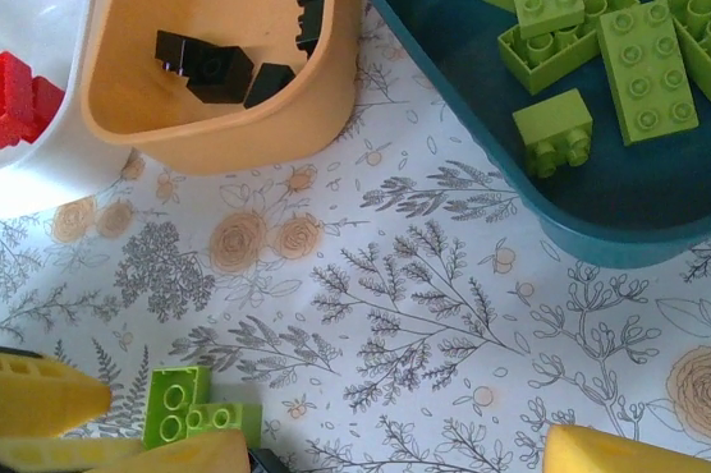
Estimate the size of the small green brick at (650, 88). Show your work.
Physical size ≈ 6.3 cm
Edge pixels: (629, 7), (662, 135)
Size in pixels = √((662 − 629)² + (135 − 7)²) = 132 px
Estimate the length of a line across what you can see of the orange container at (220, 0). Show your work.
Physical size ≈ 16.3 cm
Edge pixels: (88, 65), (354, 65)
Size in pixels = 354 − 88 = 266 px
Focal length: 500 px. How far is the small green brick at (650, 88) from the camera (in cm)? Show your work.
Distance = focal length × physical size / size in pixels = 500 × 6.3 / 132 = 23.9 cm
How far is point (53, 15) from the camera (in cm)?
44.7
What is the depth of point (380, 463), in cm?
23.6
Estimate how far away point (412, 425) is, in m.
0.24
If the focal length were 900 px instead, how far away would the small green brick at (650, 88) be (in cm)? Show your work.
Distance = focal length × physical size / size in pixels = 900 × 6.3 / 132 = 43.0 cm
